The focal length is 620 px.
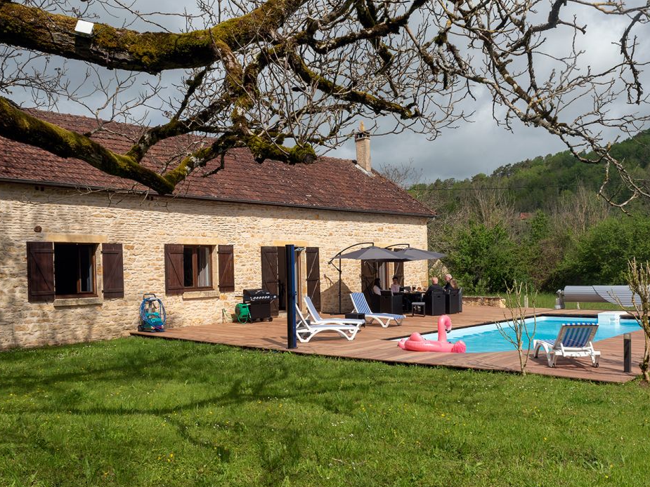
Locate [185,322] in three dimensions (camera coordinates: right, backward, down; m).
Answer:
(-3.32, -14.75, 1.89)

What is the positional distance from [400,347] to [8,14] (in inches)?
322

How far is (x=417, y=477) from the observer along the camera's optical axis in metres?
4.43

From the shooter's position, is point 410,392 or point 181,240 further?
point 181,240

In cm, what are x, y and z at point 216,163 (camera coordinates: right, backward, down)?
(-290, -1679, -213)

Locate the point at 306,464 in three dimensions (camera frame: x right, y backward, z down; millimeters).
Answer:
(-147, -4731, 1719)

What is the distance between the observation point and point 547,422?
5738 millimetres

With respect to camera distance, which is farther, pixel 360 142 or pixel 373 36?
pixel 360 142

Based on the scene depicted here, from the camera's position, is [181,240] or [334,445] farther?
[181,240]

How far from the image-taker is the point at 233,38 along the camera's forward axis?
4.93m

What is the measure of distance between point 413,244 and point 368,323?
6.25m

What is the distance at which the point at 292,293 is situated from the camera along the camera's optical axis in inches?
404

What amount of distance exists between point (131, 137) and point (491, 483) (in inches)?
214

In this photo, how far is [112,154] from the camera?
510cm

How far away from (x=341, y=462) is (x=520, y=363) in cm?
445

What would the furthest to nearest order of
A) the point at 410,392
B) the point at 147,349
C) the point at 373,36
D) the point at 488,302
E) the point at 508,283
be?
the point at 508,283, the point at 488,302, the point at 147,349, the point at 410,392, the point at 373,36

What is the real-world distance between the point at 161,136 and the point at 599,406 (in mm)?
5220

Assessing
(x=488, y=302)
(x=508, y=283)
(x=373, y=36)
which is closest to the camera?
(x=373, y=36)

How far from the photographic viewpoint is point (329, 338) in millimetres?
12301

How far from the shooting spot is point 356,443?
5170 millimetres

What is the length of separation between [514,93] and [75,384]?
20.3 ft

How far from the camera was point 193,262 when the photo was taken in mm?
15762

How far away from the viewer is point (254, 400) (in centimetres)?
680
